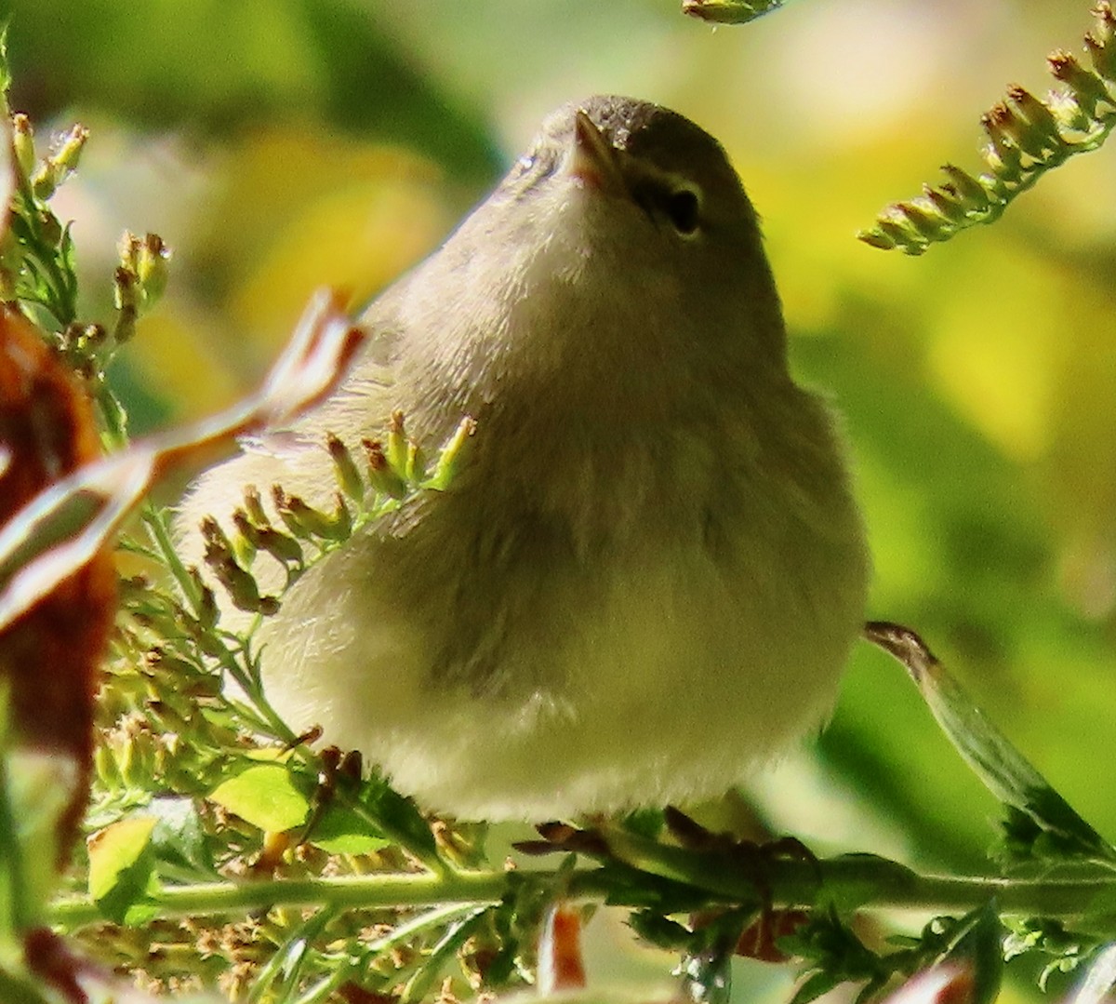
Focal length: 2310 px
For the log: distance between the small green bud @ (125,304) and the bird @ (573,497) in cm? Just the number.
8.2
